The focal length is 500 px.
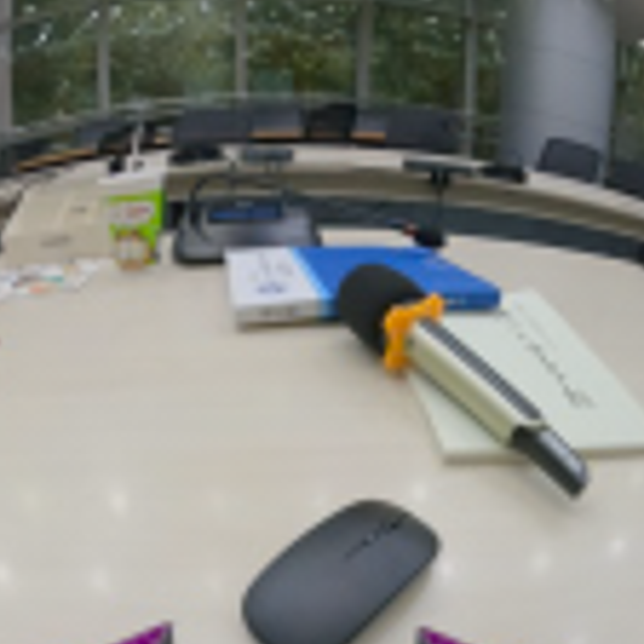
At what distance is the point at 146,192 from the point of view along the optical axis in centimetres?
60.7

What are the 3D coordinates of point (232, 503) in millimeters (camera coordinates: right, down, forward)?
(-53, 105, 280)

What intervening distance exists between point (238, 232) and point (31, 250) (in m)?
0.347

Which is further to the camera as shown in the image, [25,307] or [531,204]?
[531,204]

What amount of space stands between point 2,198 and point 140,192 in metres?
1.473

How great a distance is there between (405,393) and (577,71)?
4.173 metres

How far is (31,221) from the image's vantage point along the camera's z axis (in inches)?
29.32

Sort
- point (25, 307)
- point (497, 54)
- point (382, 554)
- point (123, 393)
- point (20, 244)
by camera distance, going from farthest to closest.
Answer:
point (497, 54)
point (20, 244)
point (25, 307)
point (123, 393)
point (382, 554)

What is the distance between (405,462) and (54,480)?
0.237 m

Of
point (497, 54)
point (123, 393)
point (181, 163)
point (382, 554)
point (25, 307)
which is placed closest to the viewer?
point (382, 554)

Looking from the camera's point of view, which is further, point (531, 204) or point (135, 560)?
point (531, 204)

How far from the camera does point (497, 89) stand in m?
5.303

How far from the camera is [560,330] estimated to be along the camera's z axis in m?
0.510

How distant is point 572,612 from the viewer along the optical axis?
0.212m

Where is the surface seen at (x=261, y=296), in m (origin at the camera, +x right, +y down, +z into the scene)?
(-0.060, -0.027, 0.505)

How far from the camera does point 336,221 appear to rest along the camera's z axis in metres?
2.604

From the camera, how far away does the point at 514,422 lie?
12.37 inches

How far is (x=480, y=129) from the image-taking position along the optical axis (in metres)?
5.517

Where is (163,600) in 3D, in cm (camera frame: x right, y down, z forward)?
(-7.9, 13.5, 21.3)

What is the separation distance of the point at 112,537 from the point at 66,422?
134 millimetres

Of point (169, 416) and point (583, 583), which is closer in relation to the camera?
point (583, 583)

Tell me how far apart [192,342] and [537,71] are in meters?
4.164

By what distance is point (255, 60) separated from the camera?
15.654 ft
